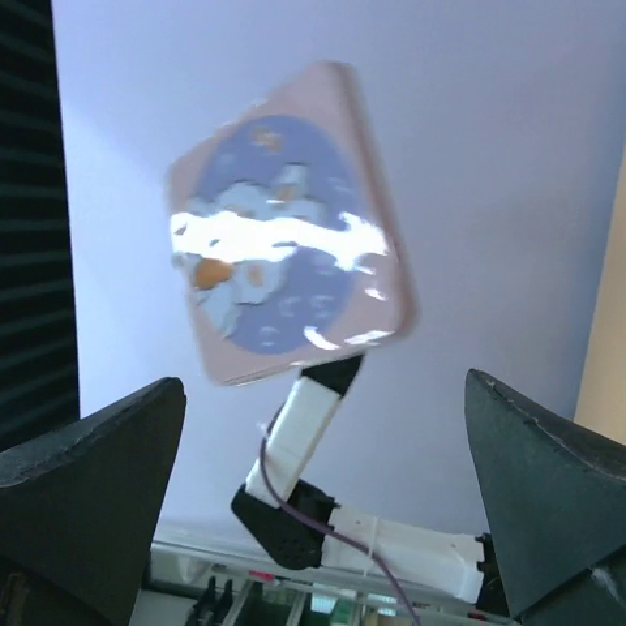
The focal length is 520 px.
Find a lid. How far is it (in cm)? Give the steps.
Pixel: (287, 248)
Endpoints: (247, 112), (318, 363)
Size in pixels = √((318 - 247)² + (363 - 112)²) = 261 px
Physical size ≈ 18.6 cm
Distance from the camera = focal length × physical size / size in pixels = 520 × 18.6 / 261 = 37.1 cm
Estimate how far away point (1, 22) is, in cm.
213.9
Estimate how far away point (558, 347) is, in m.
0.83
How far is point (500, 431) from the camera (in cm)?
11.5
